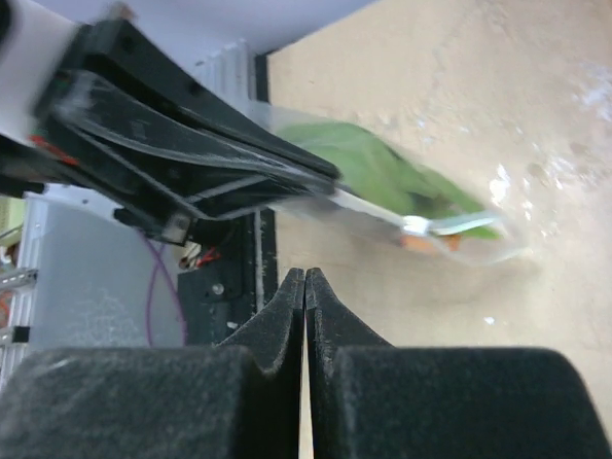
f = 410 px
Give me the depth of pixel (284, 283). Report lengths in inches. ~4.9 inches
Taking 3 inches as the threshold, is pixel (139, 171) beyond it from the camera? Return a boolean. True
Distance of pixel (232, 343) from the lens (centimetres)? ~8.0 centimetres
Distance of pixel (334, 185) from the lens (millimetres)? ~201 millimetres
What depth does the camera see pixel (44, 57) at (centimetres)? ~16.8 centimetres
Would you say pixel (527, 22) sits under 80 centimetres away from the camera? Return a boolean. True
